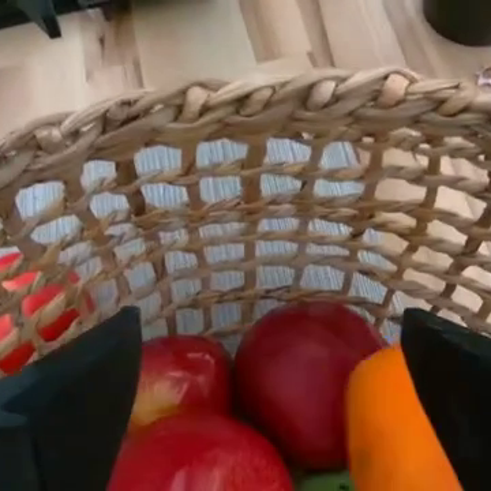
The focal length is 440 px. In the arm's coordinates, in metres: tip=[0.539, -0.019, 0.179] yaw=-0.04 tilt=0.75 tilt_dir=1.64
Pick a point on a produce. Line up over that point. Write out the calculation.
Produce: pixel (304, 345)
Going straight down, the gripper lands at: (282, 369)
Offset right in the picture ≈ 0.010 m
Offset up in the picture ≈ 0.011 m
Picture right, in the arm's axes = (cos(yaw), sin(yaw)) = (cos(-0.04), sin(-0.04)) = (0.999, -0.040)
Picture up, in the arm's axes = (-sin(yaw), cos(yaw)) = (0.040, 0.999)
Move = offset right · picture right + offset up · picture up = 0.010 · (0.999, -0.040) + 0.011 · (0.040, 0.999) = (0.010, 0.011) m
Goal = tip + move = (0.539, -0.019) + (0.010, 0.011) = (0.549, -0.008) m
Length of the move = √(0.010² + 0.011²) = 0.015 m
Lined up to begin with (within 0.02 m)? 0.015 < 0.02, so yes
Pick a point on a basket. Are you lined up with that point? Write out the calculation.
Basket: pixel (287, 240)
Going straight down, the gripper lands at: (282, 369)
Offset right in the picture ≈ 0.004 m
Offset up in the picture ≈ 0.064 m
Picture right, in the arm's axes = (cos(yaw), sin(yaw)) = (cos(-0.04), sin(-0.04)) = (0.999, -0.040)
Picture up, in the arm's axes = (-sin(yaw), cos(yaw)) = (0.040, 0.999)
Move = offset right · picture right + offset up · picture up = 0.004 · (0.999, -0.040) + 0.064 · (0.040, 0.999) = (0.007, 0.064) m
Goal = tip + move = (0.539, -0.019) + (0.007, 0.064) = (0.546, 0.045) m
Length of the move = √(0.007² + 0.064²) = 0.064 m
Lined up (within 0.02 m)? 0.064 ≥ 0.02, so no
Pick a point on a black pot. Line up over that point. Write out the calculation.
Black pot: pixel (478, 22)
Going straight down, the gripper lands at: (282, 369)
Offset right in the picture ≈ 0.151 m
Offset up in the picture ≈ 0.250 m
Picture right, in the arm's axes = (cos(yaw), sin(yaw)) = (cos(-0.04), sin(-0.04)) = (0.999, -0.040)
Picture up, in the arm's axes = (-sin(yaw), cos(yaw)) = (0.040, 0.999)
Move = offset right · picture right + offset up · picture up = 0.151 · (0.999, -0.040) + 0.250 · (0.040, 0.999) = (0.161, 0.244) m
Goal = tip + move = (0.539, -0.019) + (0.161, 0.244) = (0.700, 0.225) m
Length of the move = √(0.161² + 0.244²) = 0.292 m
Lined up to begin with (within 0.02 m)? 0.292 ≥ 0.02, so no
